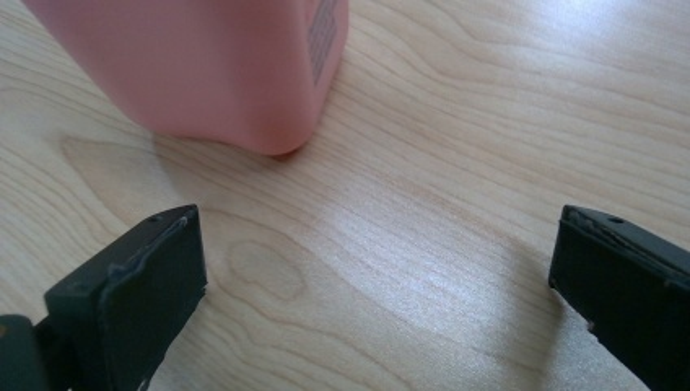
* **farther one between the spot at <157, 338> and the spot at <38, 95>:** spot at <38, 95>
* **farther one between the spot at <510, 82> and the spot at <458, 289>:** spot at <510, 82>
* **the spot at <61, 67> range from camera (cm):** 14.0
